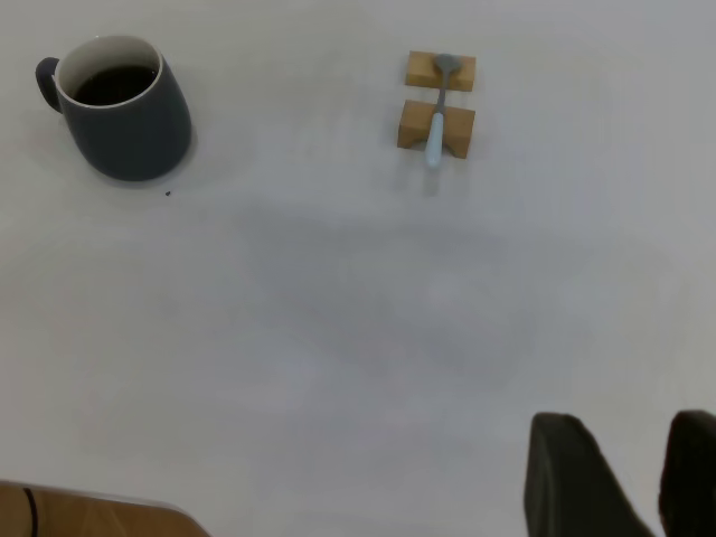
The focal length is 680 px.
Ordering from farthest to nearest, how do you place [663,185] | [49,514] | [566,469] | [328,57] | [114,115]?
[328,57]
[663,185]
[114,115]
[49,514]
[566,469]

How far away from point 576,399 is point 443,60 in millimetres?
328

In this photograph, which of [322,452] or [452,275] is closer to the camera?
[322,452]

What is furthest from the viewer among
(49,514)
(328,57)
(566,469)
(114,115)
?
(328,57)

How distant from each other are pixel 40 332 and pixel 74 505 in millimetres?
131

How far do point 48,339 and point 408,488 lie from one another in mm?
281

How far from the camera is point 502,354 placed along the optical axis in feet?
1.647

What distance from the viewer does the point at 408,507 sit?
1.471 ft

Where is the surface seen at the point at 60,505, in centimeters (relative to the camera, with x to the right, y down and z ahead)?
(-19.1, 15.1, 45.0)

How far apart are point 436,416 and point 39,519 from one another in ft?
0.894

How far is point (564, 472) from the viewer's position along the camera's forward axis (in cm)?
9.9

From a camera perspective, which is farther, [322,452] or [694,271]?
[694,271]

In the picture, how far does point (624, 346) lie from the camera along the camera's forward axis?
1.660 feet

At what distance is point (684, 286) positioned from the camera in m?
0.531

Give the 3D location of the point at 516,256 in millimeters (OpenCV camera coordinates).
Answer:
(130, -14, 543)

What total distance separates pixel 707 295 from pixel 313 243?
0.307 m

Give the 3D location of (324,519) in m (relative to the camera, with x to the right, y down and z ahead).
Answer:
(-0.018, 0.159, 0.444)

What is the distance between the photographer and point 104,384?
1.599ft

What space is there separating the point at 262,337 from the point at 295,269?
0.206 feet

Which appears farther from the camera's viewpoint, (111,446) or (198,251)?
(198,251)

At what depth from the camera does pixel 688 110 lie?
2.034ft

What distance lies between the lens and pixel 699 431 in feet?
0.376

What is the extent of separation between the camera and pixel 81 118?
511mm
